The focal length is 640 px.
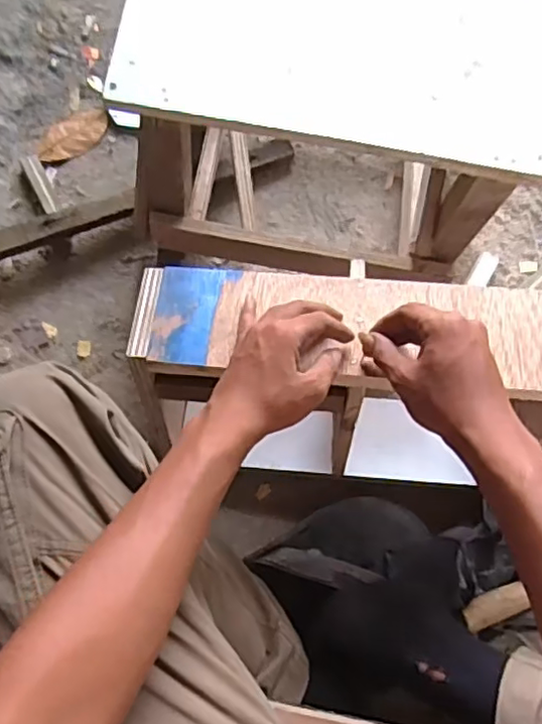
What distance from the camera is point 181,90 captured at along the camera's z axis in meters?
0.61

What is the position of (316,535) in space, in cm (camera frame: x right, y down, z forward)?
(5.1, 19.7, 71.4)

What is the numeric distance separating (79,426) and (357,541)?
389 millimetres

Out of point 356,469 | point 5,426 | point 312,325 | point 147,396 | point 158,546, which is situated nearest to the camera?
point 158,546

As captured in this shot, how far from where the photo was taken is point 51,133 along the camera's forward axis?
90.1 cm

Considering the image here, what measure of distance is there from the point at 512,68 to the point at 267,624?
572 millimetres

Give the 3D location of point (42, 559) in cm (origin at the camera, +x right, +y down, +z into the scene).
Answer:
(-14.9, 12.9, 40.4)

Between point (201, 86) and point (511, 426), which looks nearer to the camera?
point (511, 426)

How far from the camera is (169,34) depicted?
627 mm

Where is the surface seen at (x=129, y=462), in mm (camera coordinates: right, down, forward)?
(-105, 75, 465)

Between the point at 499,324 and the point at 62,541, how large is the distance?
40.4 centimetres

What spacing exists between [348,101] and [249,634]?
0.50 metres

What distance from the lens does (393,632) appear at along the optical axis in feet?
1.92

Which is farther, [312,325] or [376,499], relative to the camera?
[376,499]

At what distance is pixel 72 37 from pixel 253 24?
0.44m

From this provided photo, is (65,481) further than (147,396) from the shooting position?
No

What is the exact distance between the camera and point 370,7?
66.3 cm

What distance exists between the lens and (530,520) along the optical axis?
0.38 metres

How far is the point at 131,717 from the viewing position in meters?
0.38

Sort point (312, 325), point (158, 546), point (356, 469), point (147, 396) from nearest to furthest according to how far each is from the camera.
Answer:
point (158, 546) < point (312, 325) < point (147, 396) < point (356, 469)

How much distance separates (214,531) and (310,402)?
0.33m

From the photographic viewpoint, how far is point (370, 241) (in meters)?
0.88

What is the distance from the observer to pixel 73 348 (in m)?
0.80
